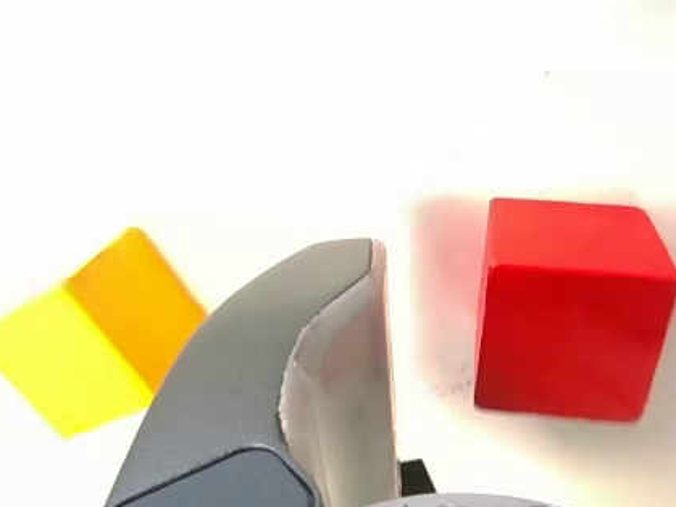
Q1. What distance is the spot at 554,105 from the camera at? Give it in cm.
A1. 15.6

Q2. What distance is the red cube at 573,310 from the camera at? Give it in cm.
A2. 13.4

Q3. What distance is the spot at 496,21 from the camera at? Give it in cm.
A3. 15.1

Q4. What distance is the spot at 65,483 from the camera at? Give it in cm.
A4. 26.0

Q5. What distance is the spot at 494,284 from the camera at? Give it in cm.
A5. 13.5

